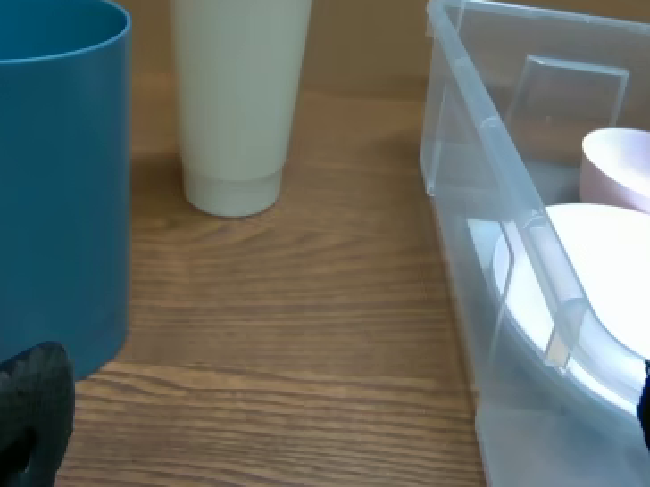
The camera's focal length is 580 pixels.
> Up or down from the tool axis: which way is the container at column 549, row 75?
down
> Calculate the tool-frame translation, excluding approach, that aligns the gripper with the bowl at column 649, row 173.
22.2 cm to the right; 13.0 cm down
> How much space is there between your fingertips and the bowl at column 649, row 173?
about 42.0 cm
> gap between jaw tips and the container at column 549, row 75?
about 44.1 cm
